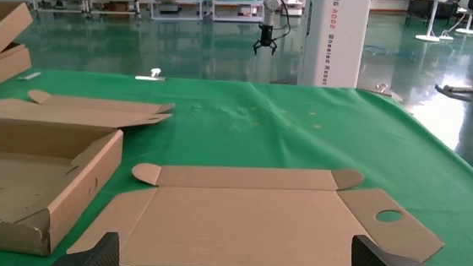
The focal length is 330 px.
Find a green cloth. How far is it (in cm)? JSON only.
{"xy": [225, 122], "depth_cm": 58.2}
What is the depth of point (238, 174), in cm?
43.2
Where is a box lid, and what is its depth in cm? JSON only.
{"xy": [67, 110], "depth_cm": 53.2}
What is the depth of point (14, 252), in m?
0.305
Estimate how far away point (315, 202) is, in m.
0.371
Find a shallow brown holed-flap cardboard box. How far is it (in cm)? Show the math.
Location: (263, 236)
Edges: (86, 230), (440, 241)
Apparent size = √((440 − 86)² + (241 − 230)²) = 354 px
Physical size ≈ 33.9 cm
Depth = focal length × physical size / apparent size = 330 × 33.9 / 354 = 31.6 cm
